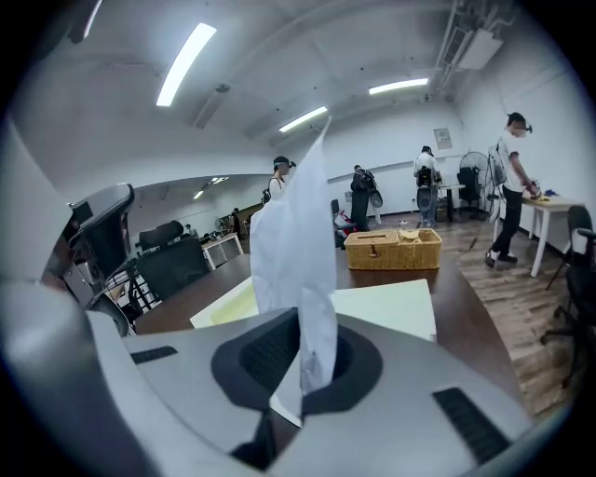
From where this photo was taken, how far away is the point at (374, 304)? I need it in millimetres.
299 mm

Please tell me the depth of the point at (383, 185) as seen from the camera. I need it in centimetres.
354.7 cm

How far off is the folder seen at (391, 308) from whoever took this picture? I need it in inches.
10.5 in

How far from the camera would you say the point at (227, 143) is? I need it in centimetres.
292.3 cm

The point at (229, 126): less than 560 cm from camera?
yes

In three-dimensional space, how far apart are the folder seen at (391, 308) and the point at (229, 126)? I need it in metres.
4.477 m

